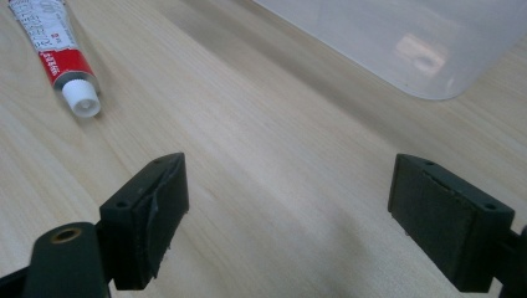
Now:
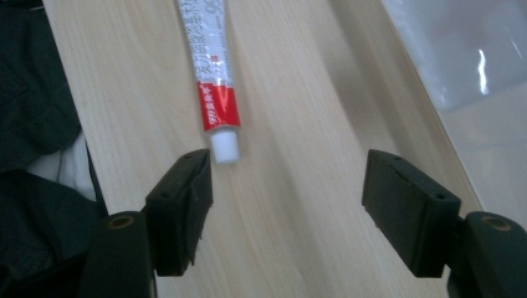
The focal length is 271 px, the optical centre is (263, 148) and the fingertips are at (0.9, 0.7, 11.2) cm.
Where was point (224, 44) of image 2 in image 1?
[65, 26]
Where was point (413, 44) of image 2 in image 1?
out of view
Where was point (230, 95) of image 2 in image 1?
[75, 53]
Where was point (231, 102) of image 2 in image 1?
[77, 57]
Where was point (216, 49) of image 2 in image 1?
[56, 29]
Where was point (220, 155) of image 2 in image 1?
[72, 100]
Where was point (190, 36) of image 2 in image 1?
[28, 27]
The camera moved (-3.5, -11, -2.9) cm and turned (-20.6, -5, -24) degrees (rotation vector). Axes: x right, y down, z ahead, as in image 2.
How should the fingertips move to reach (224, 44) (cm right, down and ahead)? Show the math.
Same point in image 1: (65, 26)
Lens distortion: small
Without the rotation = (65, 26) rotated by (20.6, 5, 24) degrees = (146, -203)
Parallax in y = -203 − 44 = -247 px
Pixels from centre = -203 − 148 = -351 px
Depth = (focal length × move down − pixels from centre × move ahead) ÷ parallax = (271 × (-11) − (-351) × (-2.9)) ÷ (-247) = (-2981 − 1017.9) ÷ (-247) = -3998.9 ÷ (-247) = 16.2 cm
Right of the camera = (x − centre x) × depth ÷ focal length = (224 − 263) × 16.2 ÷ 271 = -2.3 cm
Down from the camera = (y − centre y) × depth ÷ focal length = (44 − 148) × 16.2 ÷ 271 = -6.2 cm
Offset = (right, down, depth) − fingertips = (-2.3, -6.2, 16.2) − (0.9, 0.7, 11.2) = (-3.2, -6.9, 5.0) cm
Would closing now pinch that exact spot? no
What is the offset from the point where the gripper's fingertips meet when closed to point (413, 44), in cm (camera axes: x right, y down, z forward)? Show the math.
Same point in image 1: out of view, so can't triangulate
Depth ≈ 12.4 cm
Right of the camera = (x − centre x) × depth ÷ focal length = (413 − 263) × 12.4 ÷ 271 = 6.9 cm
Down from the camera = (y − centre y) × depth ÷ focal length = (44 − 148) × 12.4 ÷ 271 = -4.8 cm
Offset = (right, down, depth) − fingertips = (6.9, -4.8, 12.4) − (0.9, 0.7, 11.2) = (6.0, -5.5, 1.2) cm
Would closing now pinch that exact spot? no
